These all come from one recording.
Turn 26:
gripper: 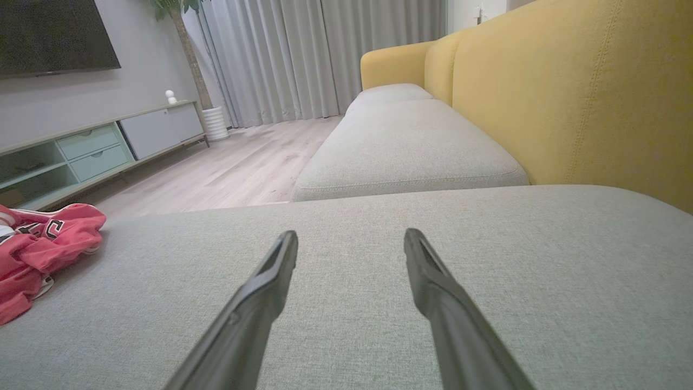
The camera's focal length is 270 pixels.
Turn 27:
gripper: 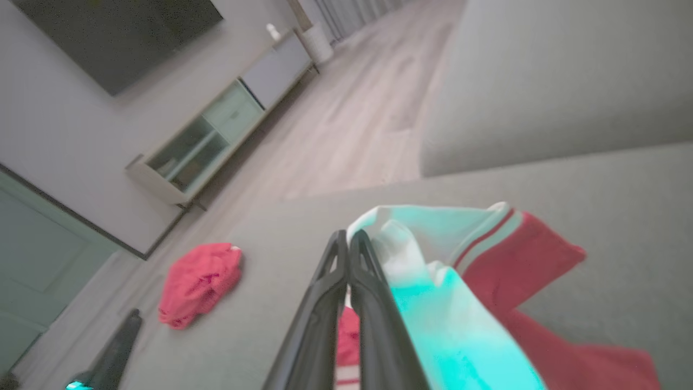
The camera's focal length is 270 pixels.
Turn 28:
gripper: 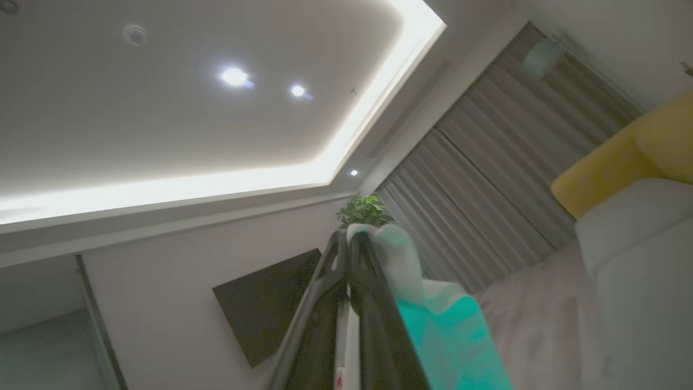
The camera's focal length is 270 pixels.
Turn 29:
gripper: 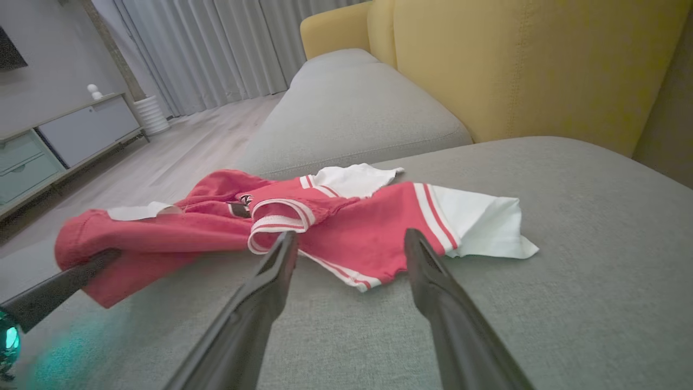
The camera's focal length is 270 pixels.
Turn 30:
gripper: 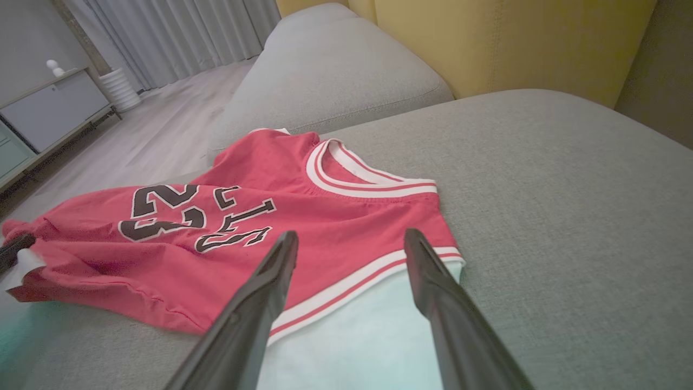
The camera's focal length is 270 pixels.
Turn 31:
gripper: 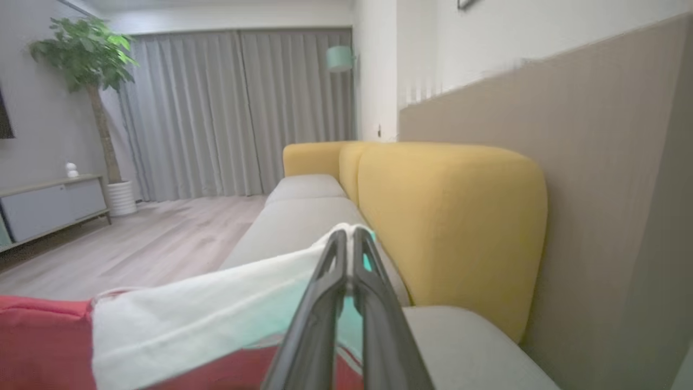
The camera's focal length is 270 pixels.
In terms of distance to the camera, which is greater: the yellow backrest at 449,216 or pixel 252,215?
pixel 252,215
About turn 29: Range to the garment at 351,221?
9.8 inches
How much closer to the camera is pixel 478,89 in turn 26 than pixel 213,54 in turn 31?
90.6 inches
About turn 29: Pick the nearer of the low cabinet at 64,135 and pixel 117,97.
the low cabinet at 64,135
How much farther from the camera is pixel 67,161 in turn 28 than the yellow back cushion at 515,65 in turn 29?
45.6 inches
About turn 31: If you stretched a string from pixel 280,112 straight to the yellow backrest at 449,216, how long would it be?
134.9 inches
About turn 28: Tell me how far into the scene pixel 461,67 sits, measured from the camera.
125.6 inches
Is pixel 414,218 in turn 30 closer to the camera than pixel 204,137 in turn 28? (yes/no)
yes
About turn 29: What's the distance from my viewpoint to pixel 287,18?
118.4 inches
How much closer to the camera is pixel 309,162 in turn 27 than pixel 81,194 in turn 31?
28.1 inches
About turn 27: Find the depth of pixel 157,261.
72.5 inches
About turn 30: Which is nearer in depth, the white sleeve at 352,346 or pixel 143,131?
the white sleeve at 352,346
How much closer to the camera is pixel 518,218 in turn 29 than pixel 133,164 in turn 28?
67.2 inches
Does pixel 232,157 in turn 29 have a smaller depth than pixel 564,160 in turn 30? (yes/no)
no
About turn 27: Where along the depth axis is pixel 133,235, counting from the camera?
74.7 inches
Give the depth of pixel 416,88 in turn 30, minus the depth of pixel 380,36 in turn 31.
-61.9 inches
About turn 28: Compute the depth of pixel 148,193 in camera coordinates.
85.0 inches
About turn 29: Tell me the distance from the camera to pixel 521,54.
17.2 inches
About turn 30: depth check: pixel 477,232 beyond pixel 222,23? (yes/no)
no
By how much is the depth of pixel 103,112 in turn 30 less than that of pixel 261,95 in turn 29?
45.2 inches
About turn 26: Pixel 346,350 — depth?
8.2 inches
